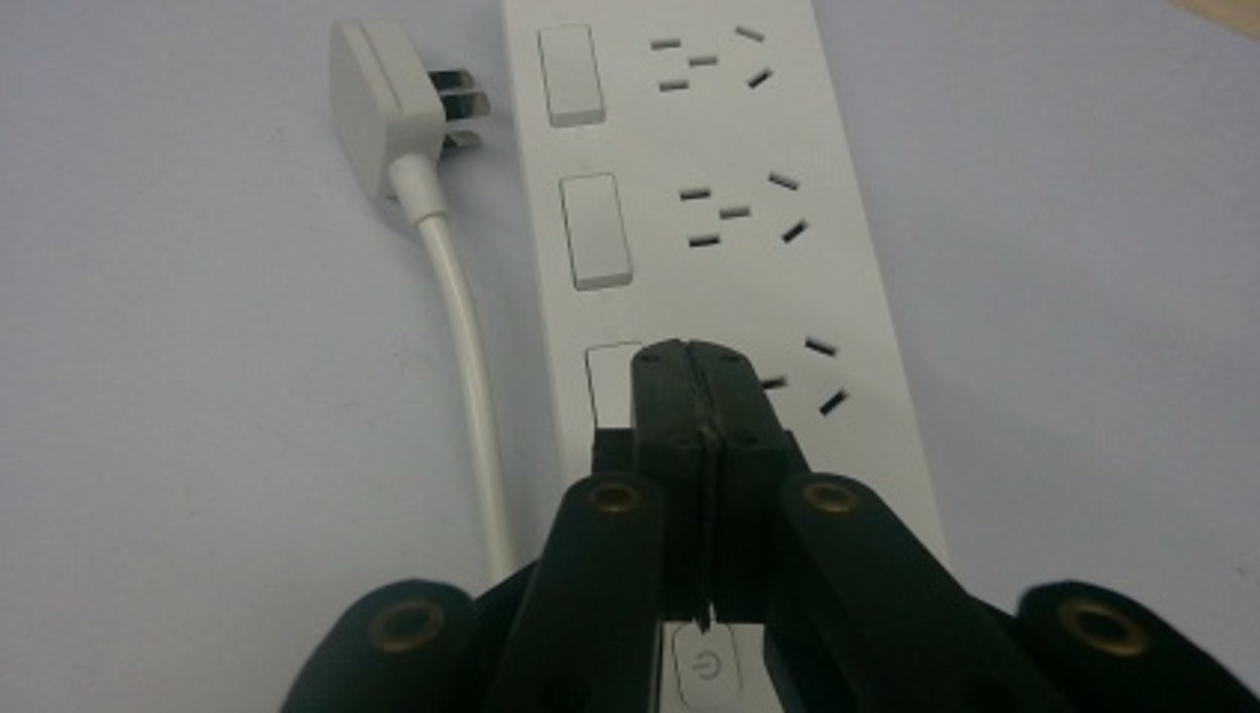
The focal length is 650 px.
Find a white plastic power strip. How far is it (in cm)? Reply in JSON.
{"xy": [702, 236], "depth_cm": 16.0}
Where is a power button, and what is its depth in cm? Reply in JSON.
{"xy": [705, 661], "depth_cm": 13.9}
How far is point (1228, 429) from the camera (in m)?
0.181
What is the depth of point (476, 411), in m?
0.154
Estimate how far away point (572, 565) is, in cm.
6.1
